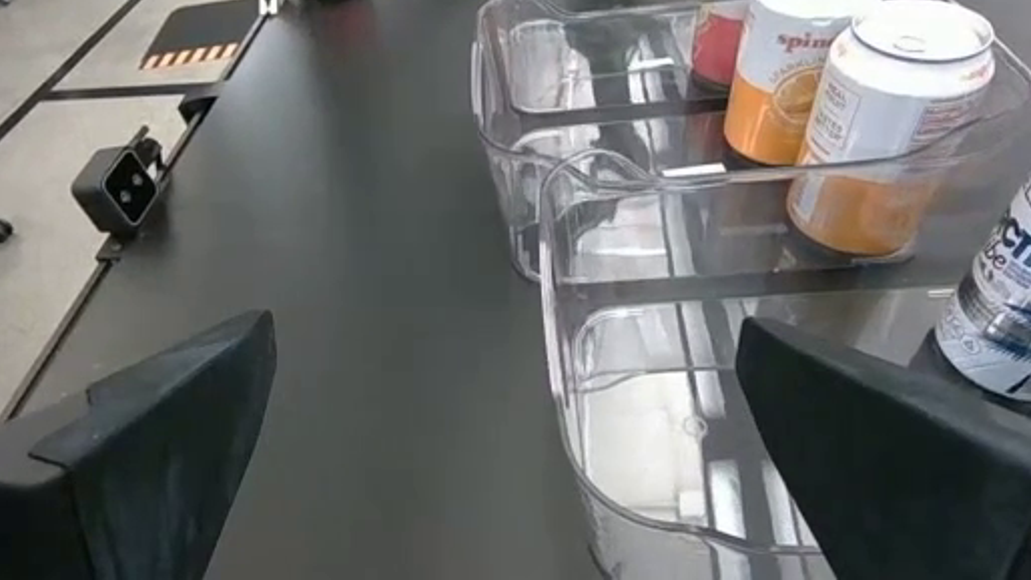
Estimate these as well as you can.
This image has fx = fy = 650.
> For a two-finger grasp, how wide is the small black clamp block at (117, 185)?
roughly 5.3 cm
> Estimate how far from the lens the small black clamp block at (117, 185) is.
roughly 44.9 cm
